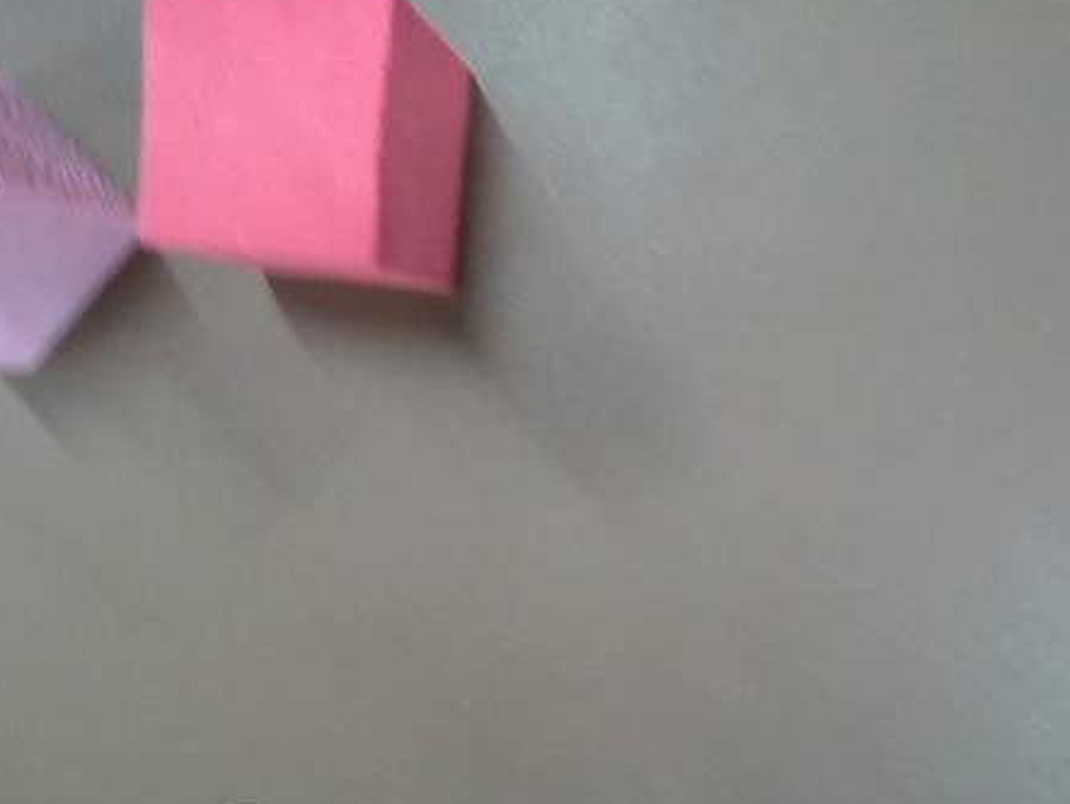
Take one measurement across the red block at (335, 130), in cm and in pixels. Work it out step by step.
Physical size ≈ 8.0 cm
Edges: (144, 115), (467, 141)
Size in the image = √((467 − 144)² + (141 − 115)²) = 324 px
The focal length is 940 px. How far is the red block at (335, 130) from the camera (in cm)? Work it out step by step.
Distance = focal length × physical size / size in the image = 940 × 8.0 / 324 = 23.2 cm
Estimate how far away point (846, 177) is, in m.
0.252
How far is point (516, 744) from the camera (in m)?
0.290
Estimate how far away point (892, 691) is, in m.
0.272
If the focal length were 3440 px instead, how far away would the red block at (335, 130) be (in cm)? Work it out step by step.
Distance = focal length × physical size / size in the image = 3440 × 8.0 / 324 = 84.9 cm
